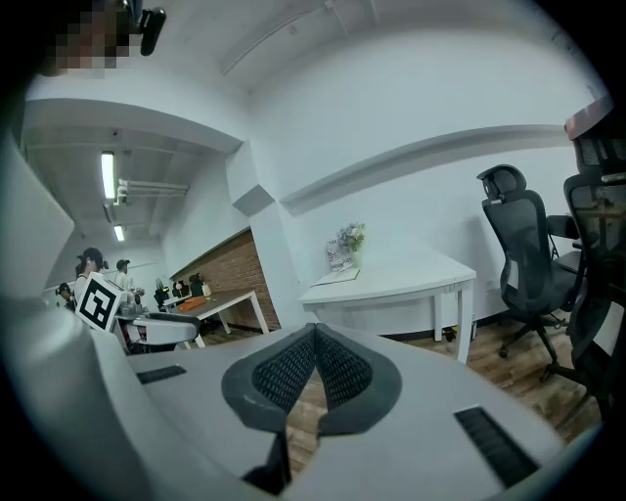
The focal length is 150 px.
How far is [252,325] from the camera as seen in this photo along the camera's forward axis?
2039 millimetres

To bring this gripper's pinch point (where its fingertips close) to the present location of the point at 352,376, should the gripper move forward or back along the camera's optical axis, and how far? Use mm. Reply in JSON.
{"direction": "back", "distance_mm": 41}

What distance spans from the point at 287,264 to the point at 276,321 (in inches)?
38.44

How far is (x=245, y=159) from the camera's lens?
113.9cm

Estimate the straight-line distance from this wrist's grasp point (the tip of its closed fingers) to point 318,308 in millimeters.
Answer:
653

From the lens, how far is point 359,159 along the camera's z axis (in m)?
0.90

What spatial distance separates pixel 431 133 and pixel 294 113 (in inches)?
44.25

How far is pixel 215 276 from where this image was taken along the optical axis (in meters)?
2.32

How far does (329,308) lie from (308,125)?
137.1 cm

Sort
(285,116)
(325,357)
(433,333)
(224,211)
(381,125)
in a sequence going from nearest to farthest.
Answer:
(325,357), (381,125), (433,333), (285,116), (224,211)

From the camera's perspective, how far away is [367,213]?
3.573ft

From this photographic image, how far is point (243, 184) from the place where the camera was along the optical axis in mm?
1179

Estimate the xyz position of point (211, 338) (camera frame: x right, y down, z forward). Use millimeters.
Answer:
(-1820, 1537, 2056)

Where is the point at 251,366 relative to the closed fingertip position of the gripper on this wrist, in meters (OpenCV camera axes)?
(-0.023, 0.002, -0.050)

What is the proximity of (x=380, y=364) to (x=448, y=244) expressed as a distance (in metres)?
1.22

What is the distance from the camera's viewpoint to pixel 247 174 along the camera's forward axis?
1.14 meters

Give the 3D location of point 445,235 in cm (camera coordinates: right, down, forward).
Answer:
(92.7, -10.9, 84.9)

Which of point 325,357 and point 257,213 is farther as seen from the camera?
point 257,213

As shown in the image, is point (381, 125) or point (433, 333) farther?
point (433, 333)

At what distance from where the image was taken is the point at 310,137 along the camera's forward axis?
1.03 meters

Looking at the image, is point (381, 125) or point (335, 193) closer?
point (381, 125)

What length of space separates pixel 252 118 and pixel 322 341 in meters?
2.04

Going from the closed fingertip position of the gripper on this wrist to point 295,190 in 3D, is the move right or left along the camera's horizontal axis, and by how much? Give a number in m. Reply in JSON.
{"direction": "left", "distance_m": 0.154}

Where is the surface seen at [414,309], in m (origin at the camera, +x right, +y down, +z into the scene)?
(0.788, 0.472, 1.005)

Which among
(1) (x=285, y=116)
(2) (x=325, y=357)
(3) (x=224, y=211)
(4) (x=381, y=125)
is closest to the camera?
(2) (x=325, y=357)

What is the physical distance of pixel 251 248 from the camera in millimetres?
1757

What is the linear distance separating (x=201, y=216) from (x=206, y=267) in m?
0.99
